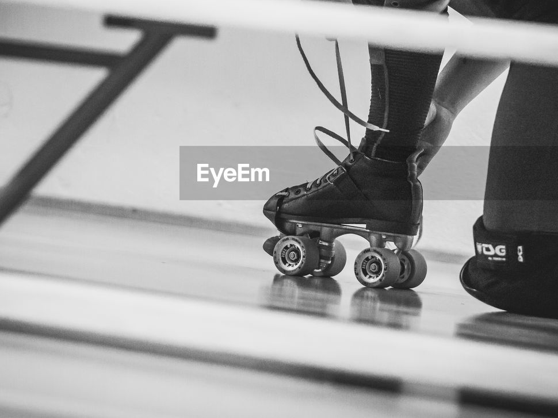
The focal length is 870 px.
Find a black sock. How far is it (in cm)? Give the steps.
Position in the image: (400, 100)
Opposite edges: (388, 160), (408, 52)
Apparent size = √((408 - 388)² + (160 - 52)²) = 110 px
Physical size ≈ 19.8 cm
Distance = focal length · physical size / apparent size = 870 · 19.8 / 110 = 156.6 cm
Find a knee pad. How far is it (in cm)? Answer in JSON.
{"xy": [534, 272], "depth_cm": 143.0}
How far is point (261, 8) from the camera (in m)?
1.002
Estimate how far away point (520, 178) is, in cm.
143.1
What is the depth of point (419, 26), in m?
0.988
